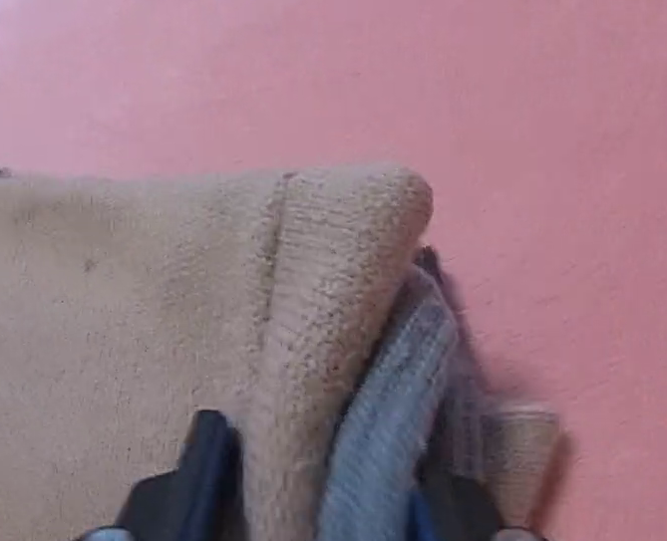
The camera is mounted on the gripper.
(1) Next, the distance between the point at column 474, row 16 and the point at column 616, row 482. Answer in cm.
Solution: 20 centimeters.
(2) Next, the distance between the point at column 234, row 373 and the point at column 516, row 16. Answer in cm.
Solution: 21 centimeters.
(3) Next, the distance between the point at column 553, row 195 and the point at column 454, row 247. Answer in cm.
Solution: 4 centimeters.
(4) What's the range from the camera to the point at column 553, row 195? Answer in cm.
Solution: 18 centimeters.
